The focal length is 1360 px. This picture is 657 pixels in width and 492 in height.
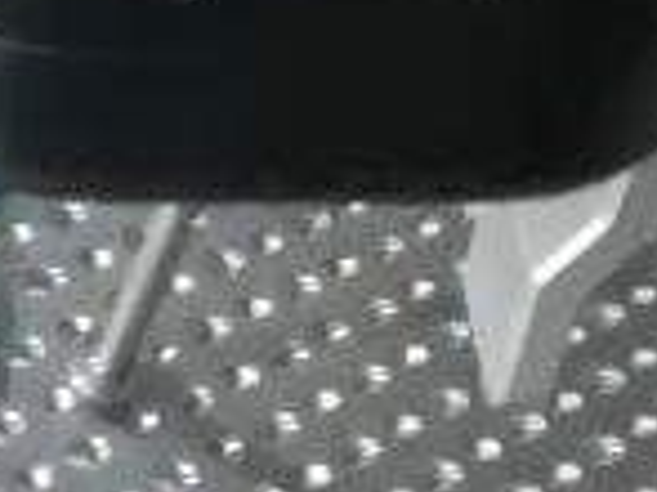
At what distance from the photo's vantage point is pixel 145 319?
277 millimetres

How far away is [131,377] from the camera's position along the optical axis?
11.76 inches

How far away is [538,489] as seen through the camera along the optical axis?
32.4 centimetres

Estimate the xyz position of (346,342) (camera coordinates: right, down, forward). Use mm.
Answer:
(4, 23, 327)

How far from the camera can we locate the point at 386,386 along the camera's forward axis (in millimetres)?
324

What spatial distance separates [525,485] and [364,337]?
50 millimetres

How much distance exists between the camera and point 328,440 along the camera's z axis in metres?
0.310

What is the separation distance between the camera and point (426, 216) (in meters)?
0.359

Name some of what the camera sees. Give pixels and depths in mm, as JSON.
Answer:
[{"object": "thin post", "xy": [145, 292], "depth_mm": 269}]

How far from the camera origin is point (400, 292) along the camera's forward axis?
34.1 cm

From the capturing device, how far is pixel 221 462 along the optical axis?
0.298 metres

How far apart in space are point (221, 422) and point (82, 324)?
0.128 ft

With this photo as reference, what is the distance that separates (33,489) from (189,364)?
0.047 meters

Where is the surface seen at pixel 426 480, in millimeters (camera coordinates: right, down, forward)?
(23, 54, 320)

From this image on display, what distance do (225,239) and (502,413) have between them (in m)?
0.078
